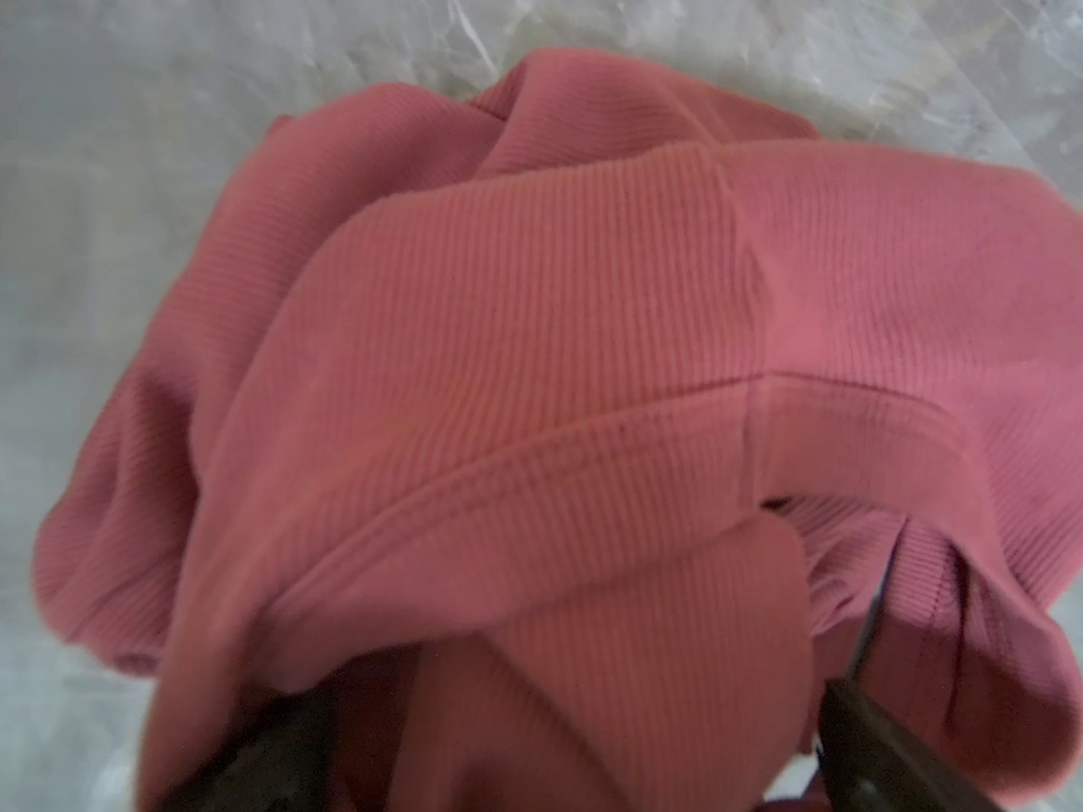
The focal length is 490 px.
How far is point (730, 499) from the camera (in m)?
0.070
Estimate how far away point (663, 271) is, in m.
0.071
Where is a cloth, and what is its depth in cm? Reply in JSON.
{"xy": [580, 356], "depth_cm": 6.6}
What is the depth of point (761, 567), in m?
0.074
